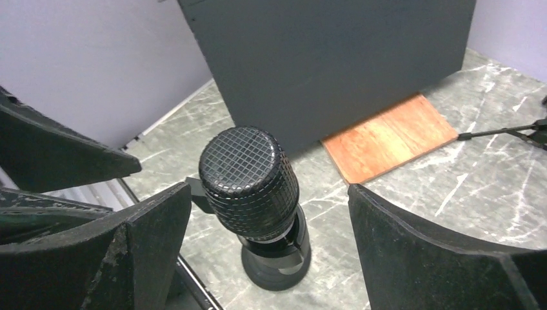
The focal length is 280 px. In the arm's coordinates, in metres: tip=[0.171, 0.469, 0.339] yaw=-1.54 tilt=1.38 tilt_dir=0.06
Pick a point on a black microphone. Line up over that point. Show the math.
Black microphone: pixel (249, 182)
Where the gripper would land: (267, 188)
Gap right in the image: about -0.001 m
Gap up in the image: about -0.012 m, ignoring height (the point only appears above the landing spot because of the viewpoint)
Image right, in the arm's axes = (cos(yaw), sin(yaw)) = (cos(-1.54), sin(-1.54)) = (0.031, -1.000)
Image up, in the arm's axes = (-sin(yaw), cos(yaw)) = (1.000, 0.031)
Move = gap right * image right + gap up * image up = -0.001 * (0.031, -1.000) + (-0.012) * (1.000, 0.031) = (-0.012, 0.001) m
Goal = tip + move = (0.171, 0.469) + (-0.012, 0.001) = (0.159, 0.470) m
Distance to move = sqrt((-0.012)^2 + 0.001^2) = 0.012 m
Lined up to begin with (within 0.02 m)? 0.012 < 0.02, so yes
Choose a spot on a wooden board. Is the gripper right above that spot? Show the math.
Wooden board: pixel (407, 130)
Where the gripper would land: (267, 188)
Gap right in the image: about 0.200 m
Gap up in the image: about 0.230 m
Image right, in the arm's axes = (cos(yaw), sin(yaw)) = (cos(-1.54), sin(-1.54)) = (0.031, -1.000)
Image up, in the arm's axes = (-sin(yaw), cos(yaw)) = (1.000, 0.031)
Move = gap right * image right + gap up * image up = 0.200 * (0.031, -1.000) + 0.230 * (1.000, 0.031) = (0.236, -0.193) m
Goal = tip + move = (0.171, 0.469) + (0.236, -0.193) = (0.407, 0.276) m
Distance to move = sqrt(0.236^2 + (-0.193)^2) = 0.305 m
Lined up (within 0.02 m)? 0.305 >= 0.02, so no
